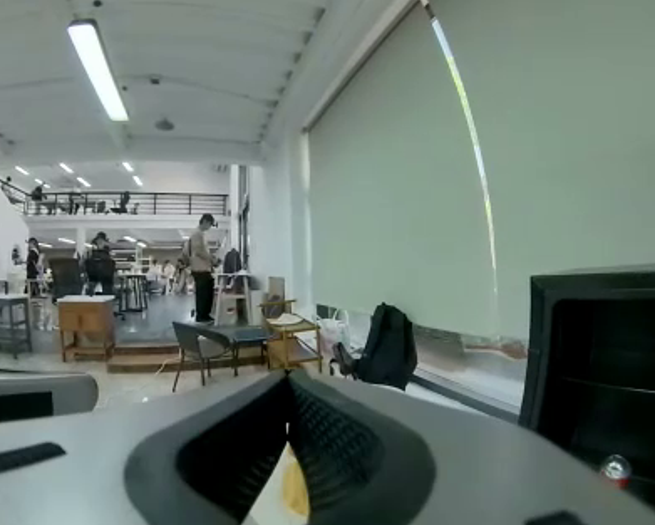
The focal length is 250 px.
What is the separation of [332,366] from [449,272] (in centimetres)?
100.6

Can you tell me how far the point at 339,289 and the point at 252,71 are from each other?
2078 mm

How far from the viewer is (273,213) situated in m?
2.88

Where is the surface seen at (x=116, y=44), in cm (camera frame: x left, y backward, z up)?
(156.0, -113.7, 167.2)

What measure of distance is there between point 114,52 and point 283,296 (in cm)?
274.7

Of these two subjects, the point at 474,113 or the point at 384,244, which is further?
the point at 384,244

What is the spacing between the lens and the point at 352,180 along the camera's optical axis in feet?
5.87

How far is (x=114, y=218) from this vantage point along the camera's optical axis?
3767 millimetres

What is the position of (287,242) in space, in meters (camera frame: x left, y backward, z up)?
(0.401, -2.505, 0.200)

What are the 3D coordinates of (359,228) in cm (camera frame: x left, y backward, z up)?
(-22.3, -175.6, 23.1)

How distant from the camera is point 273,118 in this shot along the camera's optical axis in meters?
2.58

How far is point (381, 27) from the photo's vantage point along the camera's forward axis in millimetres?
1239

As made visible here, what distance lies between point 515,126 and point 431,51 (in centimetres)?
65.7

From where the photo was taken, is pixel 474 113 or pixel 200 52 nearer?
pixel 474 113

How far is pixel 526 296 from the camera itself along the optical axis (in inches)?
32.13

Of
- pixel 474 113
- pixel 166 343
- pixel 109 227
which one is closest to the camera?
pixel 474 113

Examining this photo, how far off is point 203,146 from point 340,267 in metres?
2.54

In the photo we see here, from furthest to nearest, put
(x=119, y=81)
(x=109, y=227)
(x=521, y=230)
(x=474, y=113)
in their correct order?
(x=109, y=227), (x=119, y=81), (x=474, y=113), (x=521, y=230)

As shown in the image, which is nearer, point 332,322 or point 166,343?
point 332,322

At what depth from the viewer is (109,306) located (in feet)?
7.71

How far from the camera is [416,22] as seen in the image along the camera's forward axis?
42.62 inches

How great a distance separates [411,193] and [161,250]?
4575 millimetres

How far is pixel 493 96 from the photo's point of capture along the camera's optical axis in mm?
843
